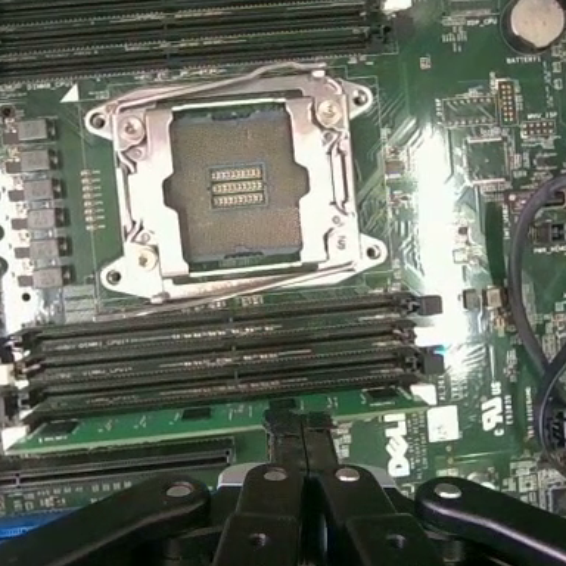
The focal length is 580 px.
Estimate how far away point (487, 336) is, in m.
0.217
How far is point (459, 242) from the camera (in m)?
0.215
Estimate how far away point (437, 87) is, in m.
0.212
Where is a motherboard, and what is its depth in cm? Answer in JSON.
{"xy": [148, 193], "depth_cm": 20.1}
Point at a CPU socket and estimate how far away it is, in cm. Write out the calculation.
Position in the image: (236, 193)
Opposite edges: (119, 192), (352, 170)
Size in pixels = √((352 - 119)² + (192 - 170)²) = 234 px
Real size ≈ 8.3 cm
Distance = focal length × real size / size in pixels = 580 × 8.3 / 234 = 20.6 cm
